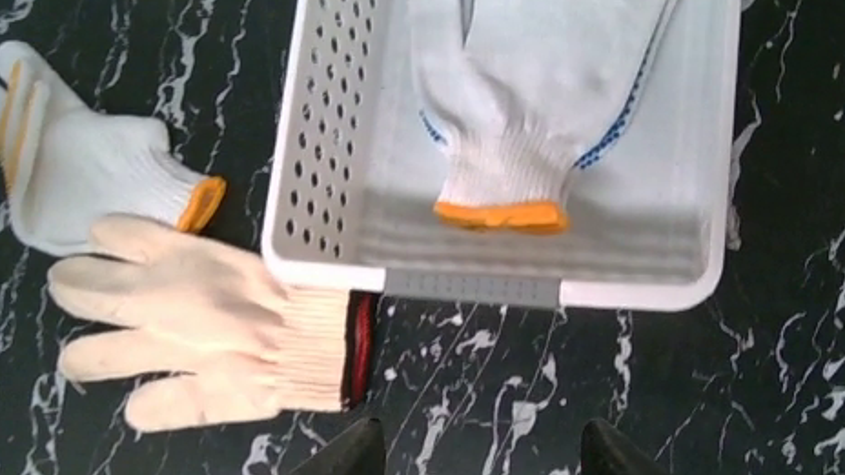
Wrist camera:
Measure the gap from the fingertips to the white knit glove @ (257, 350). 29.4 cm
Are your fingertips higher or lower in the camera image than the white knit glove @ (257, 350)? lower
